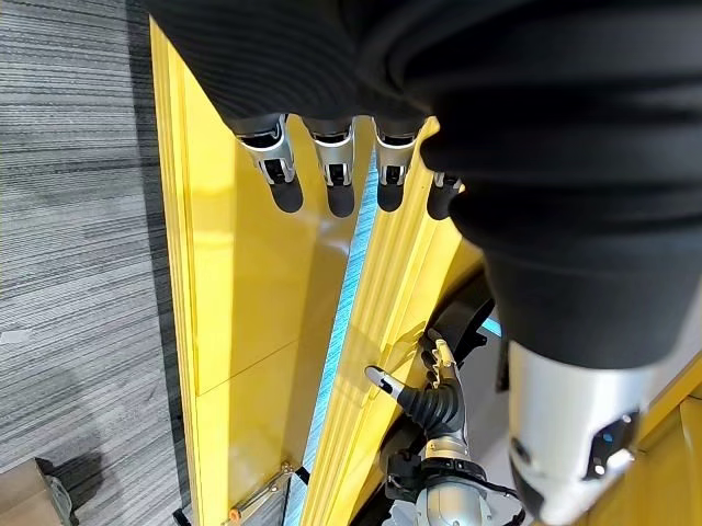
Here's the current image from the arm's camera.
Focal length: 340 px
pixel [122, 72] distance from lens: 492mm.
pixel [197, 54] distance from lens: 75mm.
pixel [454, 416] distance from lens: 317mm.
pixel [24, 298] distance from lens: 539mm.
pixel [256, 31] distance from lens: 66mm.
pixel [573, 331] distance from lens: 61mm.
pixel [134, 31] observed depth: 480mm.
true distance pixel [197, 54] to pixel [134, 31]: 577mm.
